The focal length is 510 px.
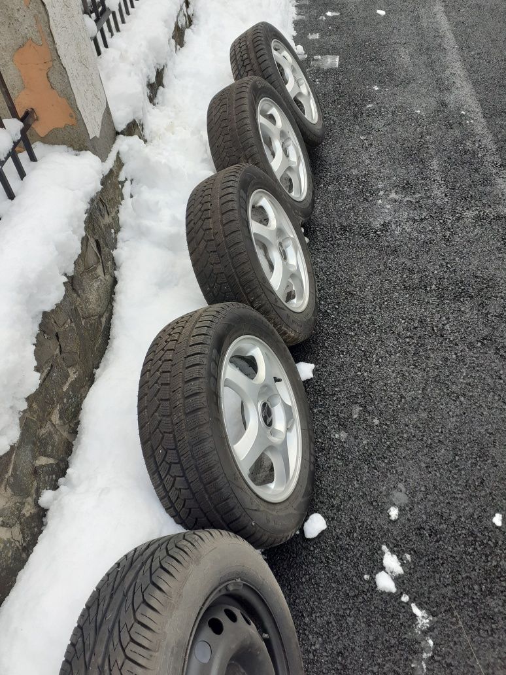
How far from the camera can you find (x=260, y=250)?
2.93 meters

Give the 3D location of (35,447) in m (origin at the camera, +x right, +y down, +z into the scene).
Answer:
(-0.87, 0.44, 2.05)

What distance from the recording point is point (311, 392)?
9.36 ft

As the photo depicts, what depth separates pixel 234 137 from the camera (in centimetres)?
336

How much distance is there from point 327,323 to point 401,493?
1.15 m

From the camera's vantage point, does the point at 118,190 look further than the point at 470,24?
No

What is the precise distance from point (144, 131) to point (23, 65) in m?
1.22

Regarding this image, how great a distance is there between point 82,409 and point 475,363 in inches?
83.6

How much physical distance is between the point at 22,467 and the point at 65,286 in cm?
85

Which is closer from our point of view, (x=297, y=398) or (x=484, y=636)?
(x=484, y=636)

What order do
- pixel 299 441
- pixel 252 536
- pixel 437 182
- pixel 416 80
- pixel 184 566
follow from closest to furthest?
1. pixel 184 566
2. pixel 252 536
3. pixel 299 441
4. pixel 437 182
5. pixel 416 80

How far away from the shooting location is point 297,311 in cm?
291

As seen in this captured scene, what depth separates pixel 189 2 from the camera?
5.20 meters

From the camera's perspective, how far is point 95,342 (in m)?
2.67

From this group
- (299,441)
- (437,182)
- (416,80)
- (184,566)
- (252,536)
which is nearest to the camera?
(184,566)

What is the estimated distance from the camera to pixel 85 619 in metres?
1.52

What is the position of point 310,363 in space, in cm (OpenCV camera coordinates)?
(33, 15, 296)

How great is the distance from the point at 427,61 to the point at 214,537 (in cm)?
543

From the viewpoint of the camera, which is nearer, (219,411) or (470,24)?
(219,411)

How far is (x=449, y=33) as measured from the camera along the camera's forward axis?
18.8ft

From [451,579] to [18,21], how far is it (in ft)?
10.3

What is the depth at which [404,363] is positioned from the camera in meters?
2.93

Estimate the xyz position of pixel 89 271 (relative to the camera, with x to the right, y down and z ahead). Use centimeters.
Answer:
(-85, -34, 267)
